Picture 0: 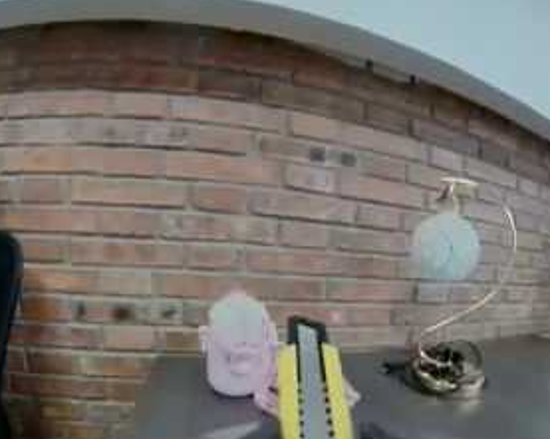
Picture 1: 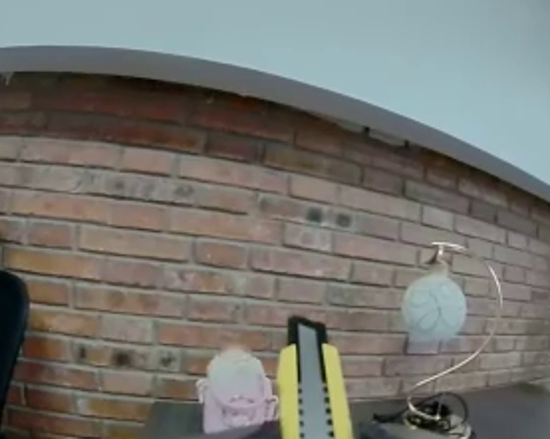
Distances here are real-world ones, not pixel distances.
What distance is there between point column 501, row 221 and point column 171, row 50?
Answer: roughly 98 cm
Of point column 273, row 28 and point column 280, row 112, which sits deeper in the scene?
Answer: point column 280, row 112
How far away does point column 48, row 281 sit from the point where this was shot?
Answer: roughly 55 cm
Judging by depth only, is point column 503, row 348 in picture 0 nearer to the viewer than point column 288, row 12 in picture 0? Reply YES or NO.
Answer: NO
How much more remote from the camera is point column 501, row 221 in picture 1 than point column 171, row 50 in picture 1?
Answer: roughly 27 cm
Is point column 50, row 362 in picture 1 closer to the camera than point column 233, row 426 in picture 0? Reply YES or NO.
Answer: NO
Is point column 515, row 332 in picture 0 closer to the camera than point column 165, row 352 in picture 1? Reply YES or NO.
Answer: NO
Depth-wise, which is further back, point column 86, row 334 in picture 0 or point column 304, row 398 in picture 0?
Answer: point column 86, row 334 in picture 0
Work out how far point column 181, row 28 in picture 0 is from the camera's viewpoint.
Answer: roughly 59 cm
